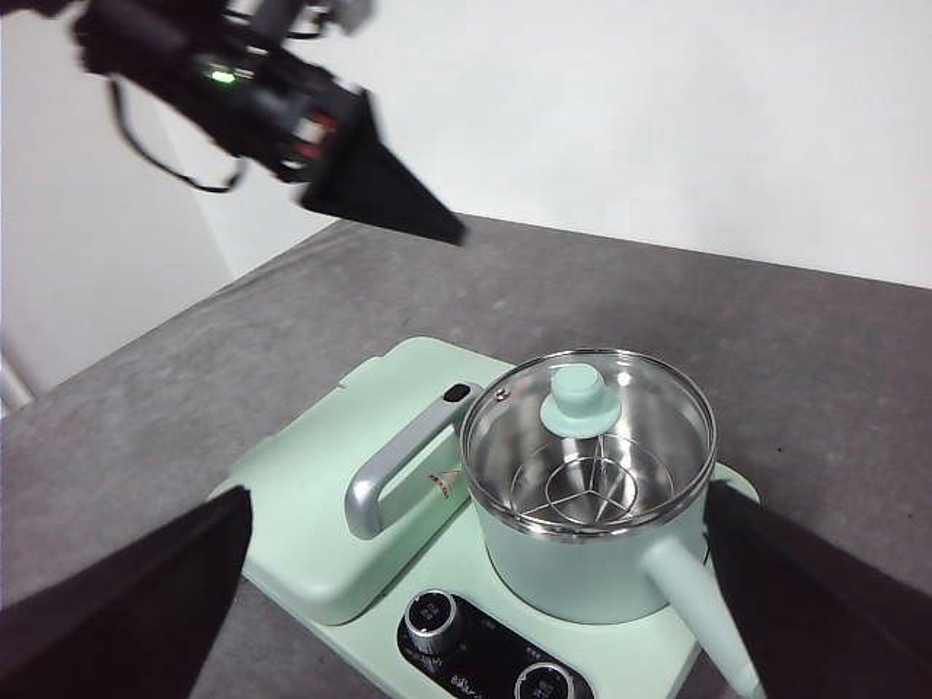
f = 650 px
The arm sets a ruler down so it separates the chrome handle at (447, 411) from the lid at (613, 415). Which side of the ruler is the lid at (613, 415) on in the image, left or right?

right

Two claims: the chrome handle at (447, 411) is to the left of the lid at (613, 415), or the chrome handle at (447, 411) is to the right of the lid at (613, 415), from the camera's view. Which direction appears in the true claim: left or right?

left

